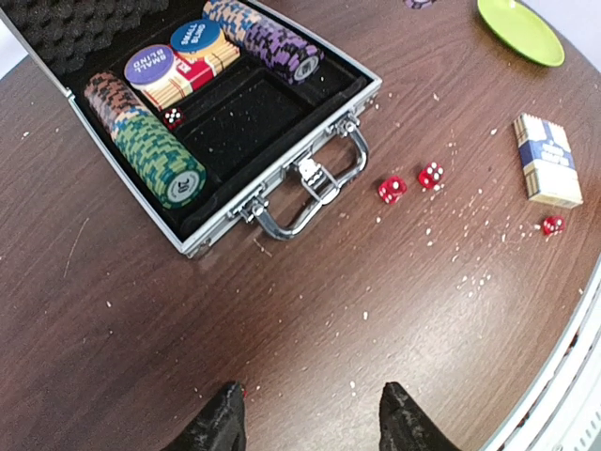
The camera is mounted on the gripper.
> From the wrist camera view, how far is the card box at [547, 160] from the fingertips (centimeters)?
About 30.2 centimeters.
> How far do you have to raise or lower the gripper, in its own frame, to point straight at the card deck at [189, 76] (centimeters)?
Up by 11.3 centimeters.
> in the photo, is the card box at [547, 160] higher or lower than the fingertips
Higher.
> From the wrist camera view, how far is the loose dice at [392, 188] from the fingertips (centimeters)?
About 17.5 centimeters.
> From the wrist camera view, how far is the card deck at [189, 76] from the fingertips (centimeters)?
About 26.0 centimeters.
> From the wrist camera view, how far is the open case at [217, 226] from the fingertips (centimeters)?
About 14.1 centimeters.
